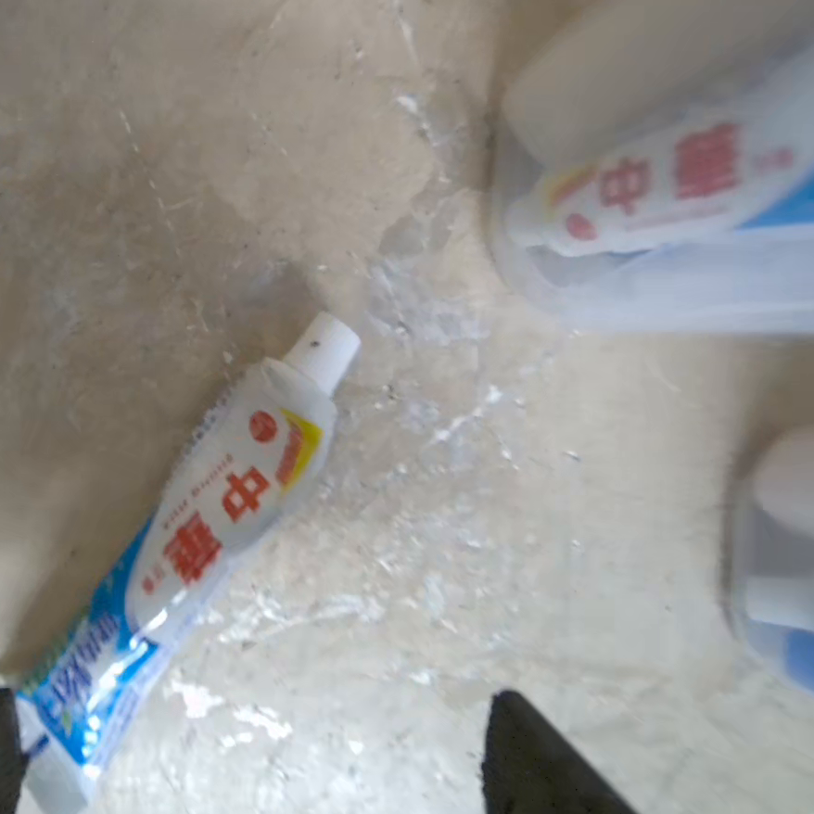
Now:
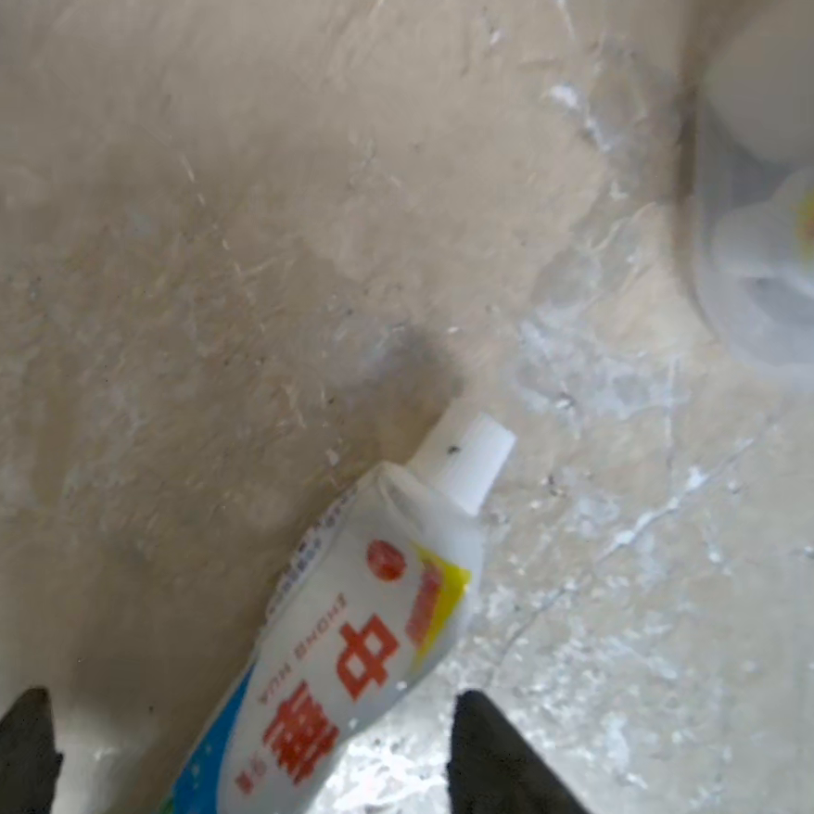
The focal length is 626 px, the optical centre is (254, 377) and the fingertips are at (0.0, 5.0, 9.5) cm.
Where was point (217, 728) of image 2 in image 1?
[128, 552]
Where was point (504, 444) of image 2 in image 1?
[352, 343]
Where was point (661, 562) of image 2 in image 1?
[468, 456]
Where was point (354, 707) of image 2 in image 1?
[234, 528]
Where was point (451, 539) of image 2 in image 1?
[310, 406]
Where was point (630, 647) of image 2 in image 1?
[445, 520]
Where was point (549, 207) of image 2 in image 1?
[395, 183]
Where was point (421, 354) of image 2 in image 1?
[297, 283]
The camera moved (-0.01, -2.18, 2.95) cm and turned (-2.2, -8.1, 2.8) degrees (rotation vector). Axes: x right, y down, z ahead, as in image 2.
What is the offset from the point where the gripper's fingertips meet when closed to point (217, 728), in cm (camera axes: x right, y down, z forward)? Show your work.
In image 1: (128, 552)
Lens distortion: small
With the camera's turn undone = (128, 552) rotated by (2.2, 8.1, -2.8) degrees = (227, 527)
Disparity in y = 527 − 728 = -201 px
Pixels from centre = 527 − 377 = 150 px
Depth = (focal length × move down − pixels from centre × move ahead) ÷ disparity = (626 × (-2.18) − 150 × 2.95) ÷ (-201) = (-1364.68 − 442.5) ÷ (-201) = -1807.18 ÷ (-201) = 9.0 cm
Right of the camera ≈ -0.5 cm
Down from the camera ≈ 4.7 cm
Offset = (right, down, depth) − fingertips = (-0.5, 4.7, 9.0) − (0.0, 5.0, 9.5) = (-0.5, -0.3, -0.5) cm
Would the fingertips close on that exact spot? yes
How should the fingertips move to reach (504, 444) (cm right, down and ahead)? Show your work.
In image 1: (352, 343)
Lens distortion: small
With the camera's turn undone = (352, 343) rotated by (2.2, 8.1, -2.8) degrees = (443, 310)
Disparity in y = 310 − 444 = -134 px
Pixels from centre = 310 − 377 = -67 px
Depth = (focal length × move down − pixels from centre × move ahead) ÷ disparity = (626 × (-2.18) − (-67) × 2.95) ÷ (-134) = (-1364.68 − (-197.65)) ÷ (-134) = -1167.03 ÷ (-134) = 8.7 cm
Right of the camera = (x − centre x) × depth ÷ focal length = (504 − 254) × 8.7 ÷ 626 = 3.5 cm
Down from the camera = (y − centre y) × depth ÷ focal length = (444 − 377) × 8.7 ÷ 626 = 0.9 cm
Offset = (right, down, depth) − fingertips = (3.5, 0.9, 8.7) − (0.0, 5.0, 9.5) = (3.5, -4.1, -0.8) cm
Would the fingertips close on that exact spot? no
